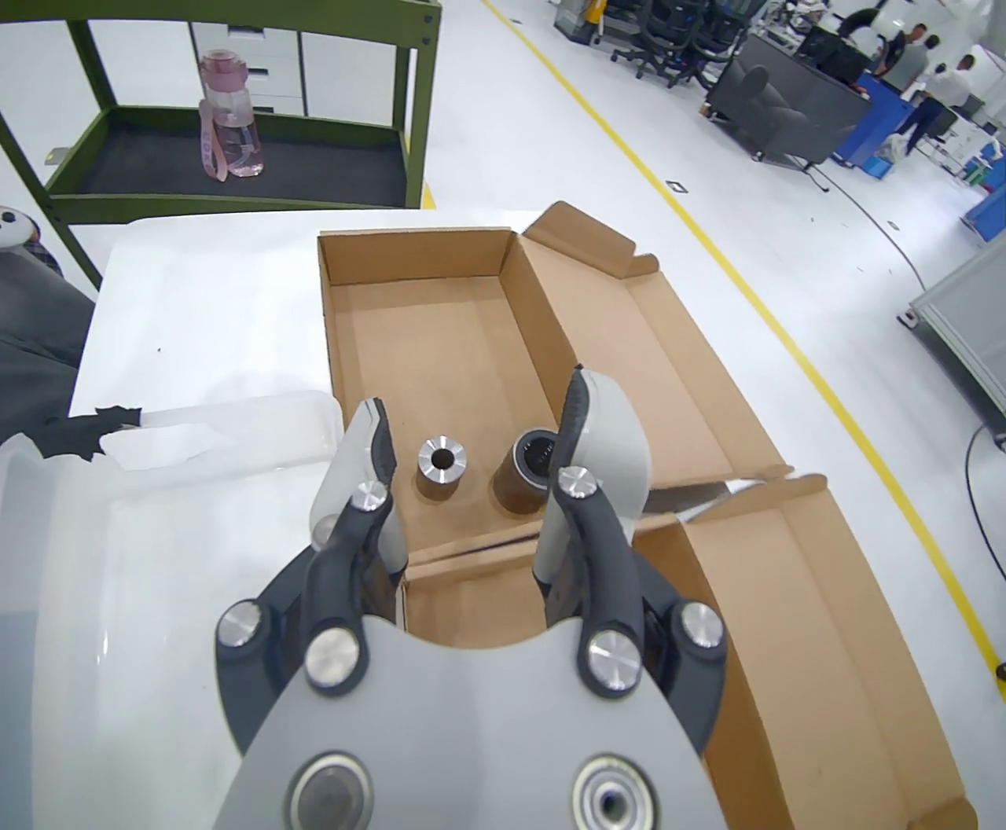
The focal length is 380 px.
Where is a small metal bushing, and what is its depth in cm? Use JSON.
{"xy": [442, 462], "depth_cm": 30.4}
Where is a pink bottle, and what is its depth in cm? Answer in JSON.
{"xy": [222, 70], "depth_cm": 61.0}
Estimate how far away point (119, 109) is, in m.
0.73
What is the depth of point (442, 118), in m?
1.98
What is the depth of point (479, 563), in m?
0.24
